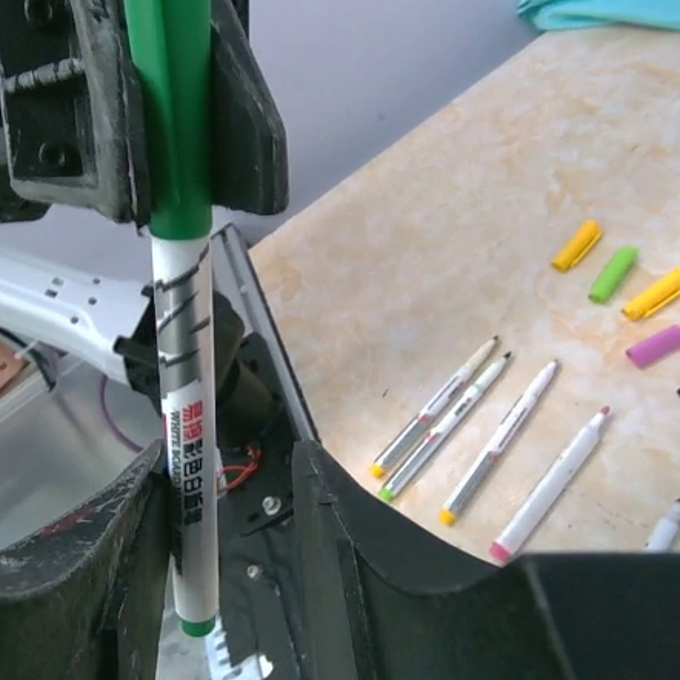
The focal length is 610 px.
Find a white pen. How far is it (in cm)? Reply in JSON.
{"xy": [514, 420], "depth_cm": 38.1}
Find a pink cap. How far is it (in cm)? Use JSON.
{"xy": [643, 354], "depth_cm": 35.9}
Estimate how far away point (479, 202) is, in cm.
51.8
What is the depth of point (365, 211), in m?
0.605
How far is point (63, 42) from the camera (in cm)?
13.3
